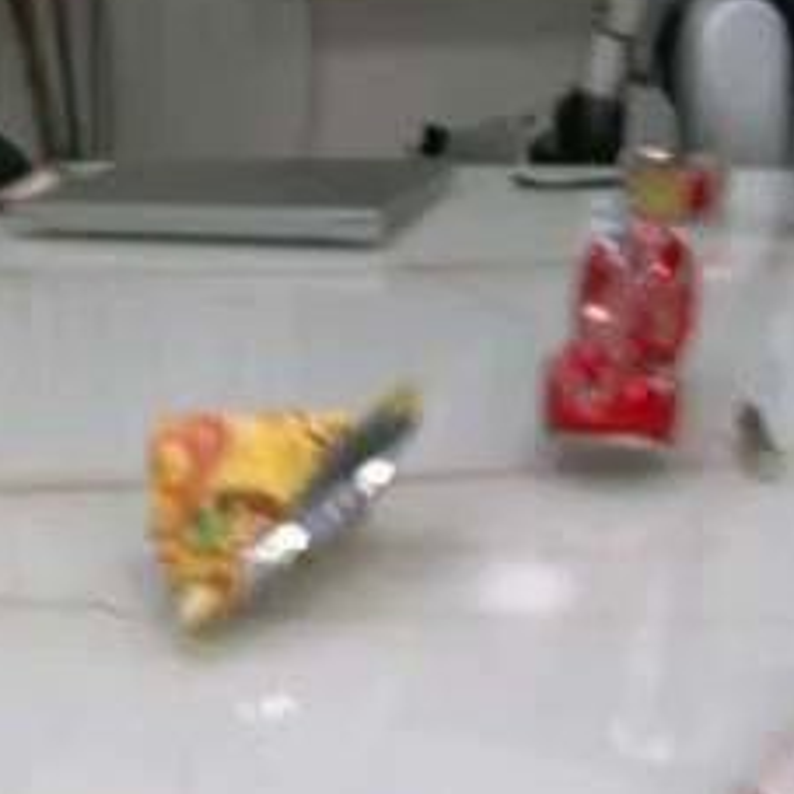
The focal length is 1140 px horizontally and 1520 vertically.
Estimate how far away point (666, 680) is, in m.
0.342
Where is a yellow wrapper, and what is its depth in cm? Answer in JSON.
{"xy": [229, 473], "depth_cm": 40.1}
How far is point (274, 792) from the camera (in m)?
0.316
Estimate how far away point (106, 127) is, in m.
2.787
